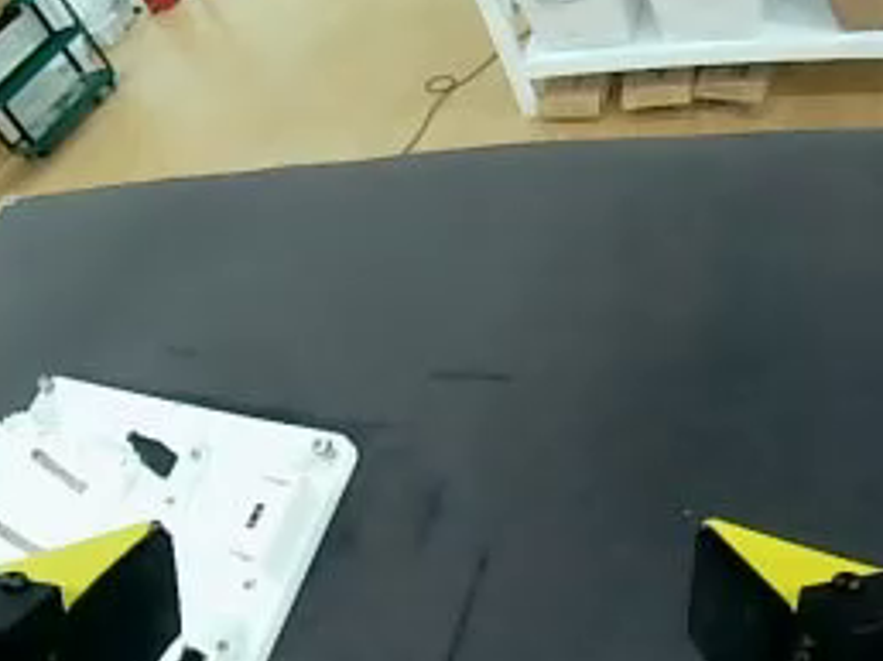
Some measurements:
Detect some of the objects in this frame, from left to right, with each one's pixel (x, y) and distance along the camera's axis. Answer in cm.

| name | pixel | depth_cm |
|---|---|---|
| cardboard box | [583, 97] | 162.1 |
| cardboard box | [669, 87] | 151.6 |
| cardboard box | [717, 83] | 146.8 |

